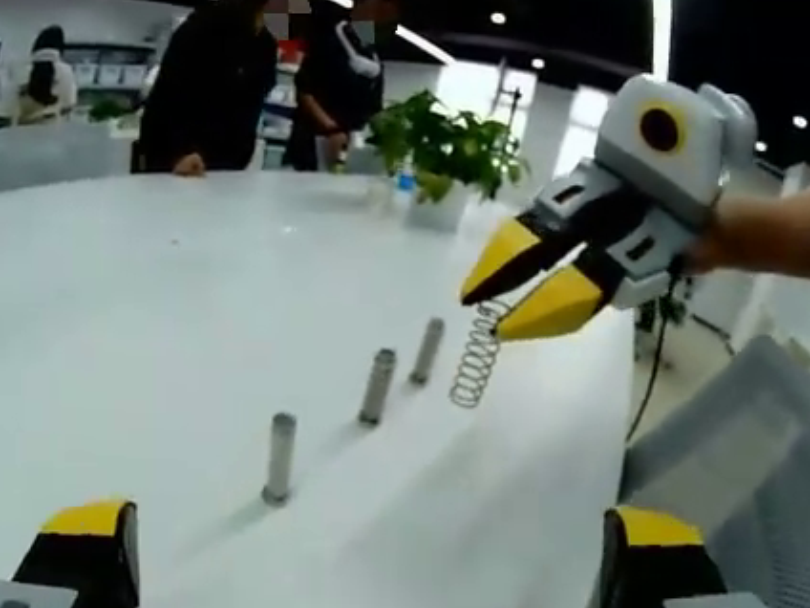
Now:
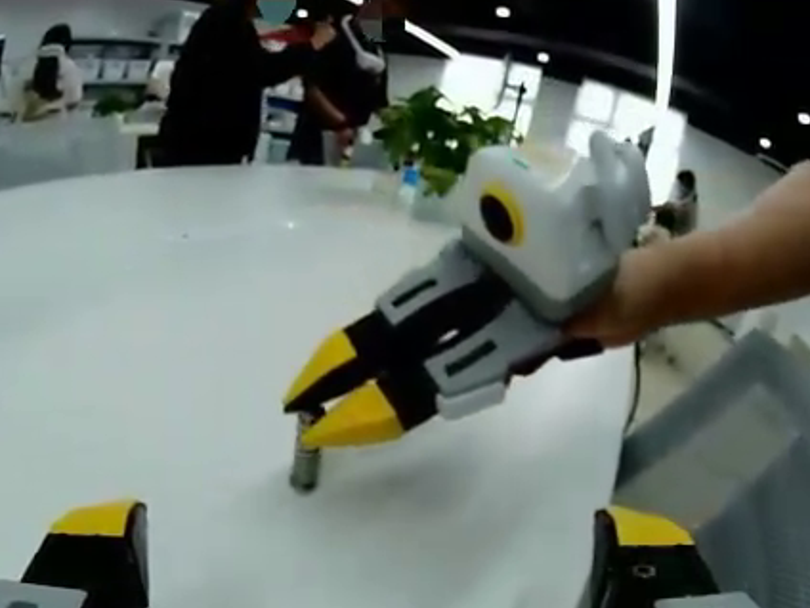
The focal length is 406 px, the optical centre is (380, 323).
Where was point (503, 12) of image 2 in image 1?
[498, 18]
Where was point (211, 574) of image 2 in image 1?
[203, 585]
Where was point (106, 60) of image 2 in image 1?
[101, 65]
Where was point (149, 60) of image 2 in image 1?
[145, 65]
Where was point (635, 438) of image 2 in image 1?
[637, 449]
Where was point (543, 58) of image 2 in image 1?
[538, 64]
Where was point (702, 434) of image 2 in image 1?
[705, 436]
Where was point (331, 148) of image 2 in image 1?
[324, 153]
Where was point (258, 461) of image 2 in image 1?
[253, 468]
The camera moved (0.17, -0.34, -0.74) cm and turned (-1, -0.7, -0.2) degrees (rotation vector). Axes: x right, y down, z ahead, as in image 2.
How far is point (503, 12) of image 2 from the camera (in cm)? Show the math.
Same point in image 1: (498, 18)
Lens distortion: too large to triangulate
Depth ≈ 364.0 cm
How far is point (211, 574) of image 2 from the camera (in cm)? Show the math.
Same point in image 1: (203, 585)
Lens distortion: too large to triangulate
Depth ≈ 15.4 cm
